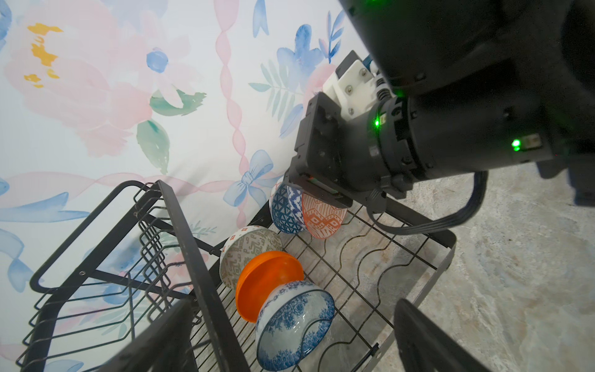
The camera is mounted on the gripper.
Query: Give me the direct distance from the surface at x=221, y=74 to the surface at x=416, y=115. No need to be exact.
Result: 364 mm.
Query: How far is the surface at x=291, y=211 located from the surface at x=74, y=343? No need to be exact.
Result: 504 mm.
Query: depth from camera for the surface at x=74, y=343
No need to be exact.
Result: 415 mm.
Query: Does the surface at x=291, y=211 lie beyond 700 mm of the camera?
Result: No.
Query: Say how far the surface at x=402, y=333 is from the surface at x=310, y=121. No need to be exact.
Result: 131 mm.
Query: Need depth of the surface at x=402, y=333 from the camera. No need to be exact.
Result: 87 mm.
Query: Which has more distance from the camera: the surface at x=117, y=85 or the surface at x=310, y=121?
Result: The surface at x=117, y=85.
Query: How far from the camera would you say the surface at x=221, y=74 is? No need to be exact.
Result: 374 mm.
